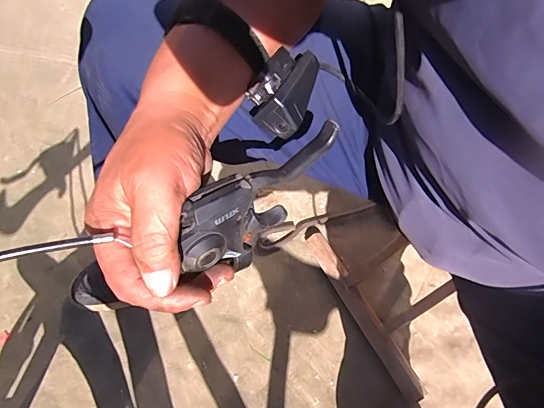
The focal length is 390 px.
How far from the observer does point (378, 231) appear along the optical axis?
0.794m

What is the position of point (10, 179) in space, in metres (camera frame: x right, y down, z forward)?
(-0.544, -0.051, 0.806)

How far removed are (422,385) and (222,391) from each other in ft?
1.078

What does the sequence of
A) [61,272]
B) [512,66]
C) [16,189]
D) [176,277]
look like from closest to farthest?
[512,66] < [176,277] < [61,272] < [16,189]

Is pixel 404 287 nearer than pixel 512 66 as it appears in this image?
No

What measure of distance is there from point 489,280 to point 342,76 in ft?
0.694

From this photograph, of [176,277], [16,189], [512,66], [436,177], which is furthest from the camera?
[16,189]

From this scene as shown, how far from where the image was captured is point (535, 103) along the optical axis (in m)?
0.166

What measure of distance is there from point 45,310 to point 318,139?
61.3 cm

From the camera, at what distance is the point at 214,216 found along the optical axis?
0.747 ft

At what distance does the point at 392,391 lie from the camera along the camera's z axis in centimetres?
65.2

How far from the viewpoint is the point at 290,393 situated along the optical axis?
2.056 feet

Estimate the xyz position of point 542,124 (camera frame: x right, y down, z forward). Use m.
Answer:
(0.114, -0.034, 0.169)

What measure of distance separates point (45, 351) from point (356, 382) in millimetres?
511

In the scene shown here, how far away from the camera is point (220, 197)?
0.759 feet

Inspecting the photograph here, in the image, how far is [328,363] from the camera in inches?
25.89

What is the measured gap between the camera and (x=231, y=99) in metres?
0.274

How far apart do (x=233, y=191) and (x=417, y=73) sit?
0.128m

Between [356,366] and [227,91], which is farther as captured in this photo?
[356,366]

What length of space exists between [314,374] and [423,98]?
53.4cm

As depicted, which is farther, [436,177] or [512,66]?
[436,177]

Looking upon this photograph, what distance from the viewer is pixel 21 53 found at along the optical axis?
1051 millimetres

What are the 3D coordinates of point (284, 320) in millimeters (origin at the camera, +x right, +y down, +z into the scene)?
(22, 205, 691)
